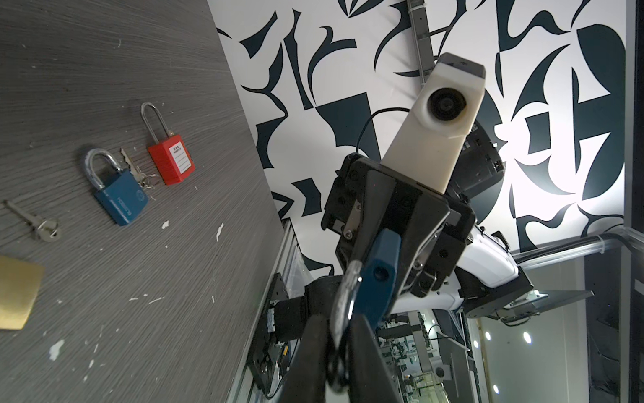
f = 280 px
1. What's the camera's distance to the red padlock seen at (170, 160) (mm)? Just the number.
319
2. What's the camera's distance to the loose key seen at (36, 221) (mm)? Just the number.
200
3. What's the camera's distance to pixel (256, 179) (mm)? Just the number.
635
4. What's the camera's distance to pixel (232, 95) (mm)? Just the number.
599
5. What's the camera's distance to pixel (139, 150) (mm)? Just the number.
303
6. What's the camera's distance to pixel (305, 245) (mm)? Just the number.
837
